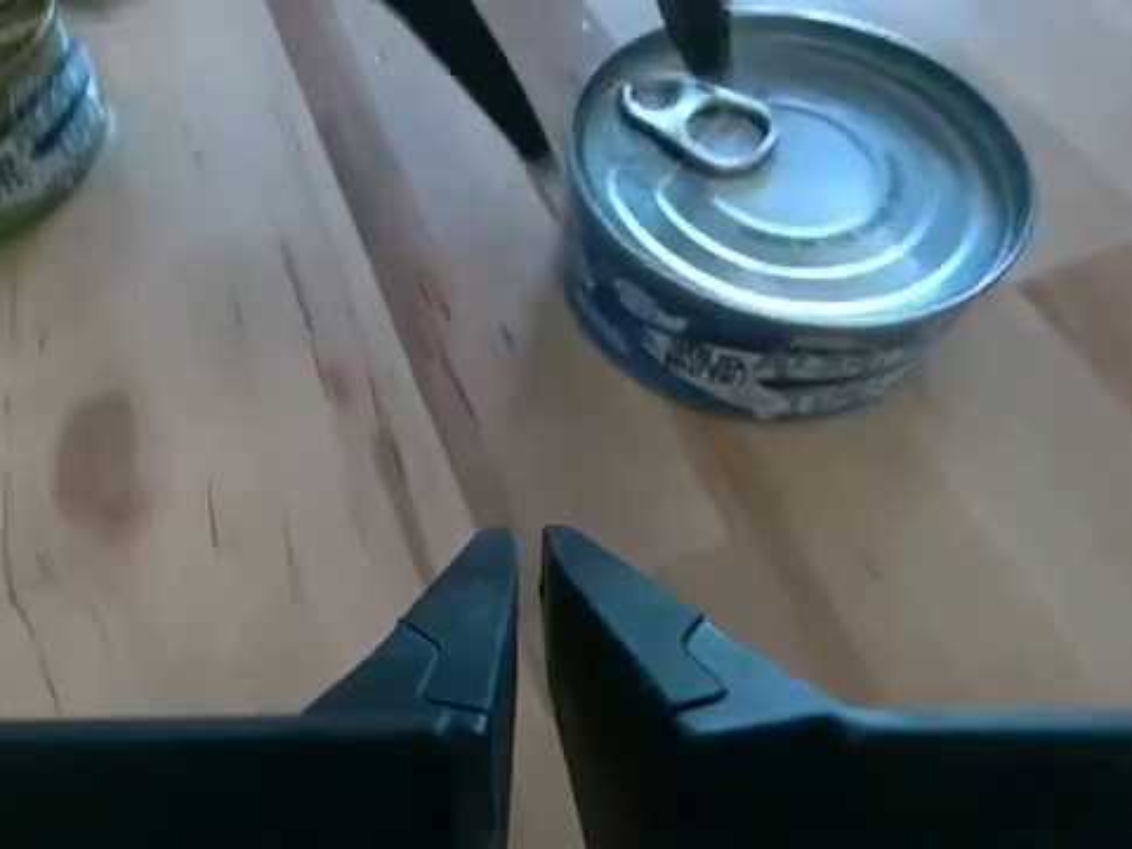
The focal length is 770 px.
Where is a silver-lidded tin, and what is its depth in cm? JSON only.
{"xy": [798, 208], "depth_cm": 13.8}
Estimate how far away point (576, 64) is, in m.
0.208
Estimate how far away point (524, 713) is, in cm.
12.6
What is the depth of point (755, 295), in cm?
12.9
